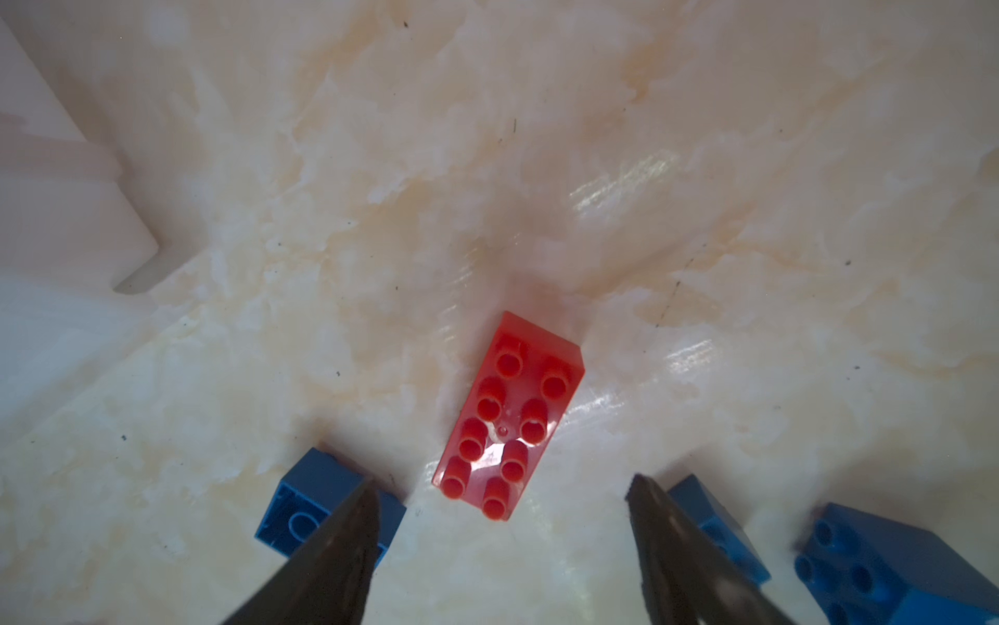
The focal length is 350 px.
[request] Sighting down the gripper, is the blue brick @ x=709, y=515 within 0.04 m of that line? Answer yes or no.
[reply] No.
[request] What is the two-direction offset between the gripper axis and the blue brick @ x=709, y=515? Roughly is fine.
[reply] 0.07 m right, 0.03 m down.
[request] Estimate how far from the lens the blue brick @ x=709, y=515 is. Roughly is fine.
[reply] Approximately 0.12 m.
